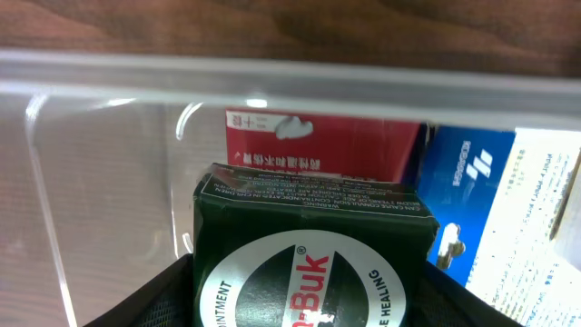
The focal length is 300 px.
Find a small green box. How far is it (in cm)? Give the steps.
Position in the image: (313, 243)
Opposite edges: (196, 245), (430, 247)
Apparent size = sqrt((430 - 196)^2 + (247 - 245)^2) = 234 px
Actual size: about 5.6 cm
Depth = focal length * actual size / apparent size = 300 * 5.6 / 234 = 7.2 cm
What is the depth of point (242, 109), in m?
0.10
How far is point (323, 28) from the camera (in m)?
0.12
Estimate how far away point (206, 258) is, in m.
0.07
